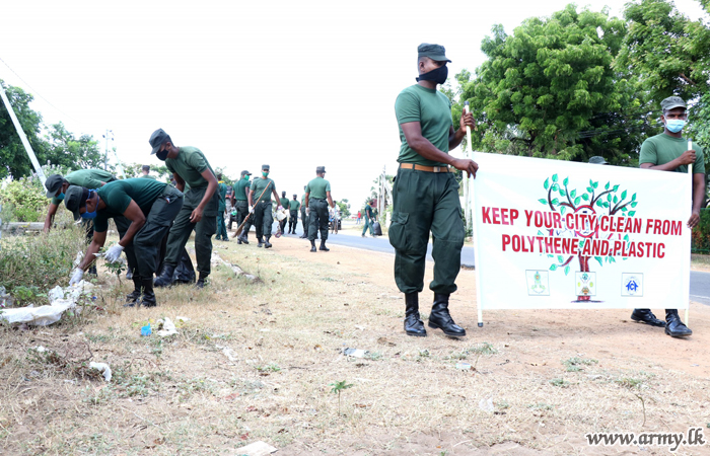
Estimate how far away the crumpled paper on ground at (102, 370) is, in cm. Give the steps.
Opposite edges: (89, 362), (110, 379)
True size: about 15.1 cm
Apparent size = sqrt((110 - 89)^2 + (379 - 362)^2) = 27 px
Focal length: about 520 px
Distance from the camera = focal length * true size / apparent size = 520 * 15.1 / 27 = 290.8 cm
